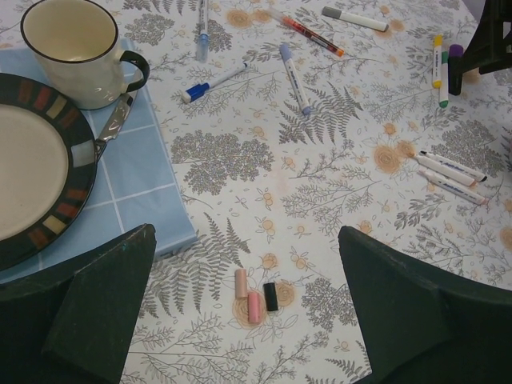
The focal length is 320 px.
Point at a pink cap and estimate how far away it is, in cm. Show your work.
Location: (253, 298)
Endpoints: (253, 292), (254, 323)
Size in the image = sqrt((254 - 253)**2 + (323 - 292)**2) = 31 px
Physical size ~ 3.2 cm
Depth = focal length * physical size / size in the image = 320 * 3.2 / 31 = 33.0 cm
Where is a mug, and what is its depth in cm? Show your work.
Location: (72, 35)
Endpoints: (47, 76), (115, 24)
Size in the image = sqrt((115 - 47)**2 + (76 - 24)**2) = 86 px
Physical size ~ 9.1 cm
Depth = focal length * physical size / size in the image = 320 * 9.1 / 86 = 33.9 cm
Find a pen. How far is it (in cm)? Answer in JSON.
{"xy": [285, 50], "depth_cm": 48.0}
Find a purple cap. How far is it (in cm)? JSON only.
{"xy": [456, 50], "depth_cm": 55.7}
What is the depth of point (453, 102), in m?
0.533
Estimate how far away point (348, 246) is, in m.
0.136
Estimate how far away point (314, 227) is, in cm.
39.4
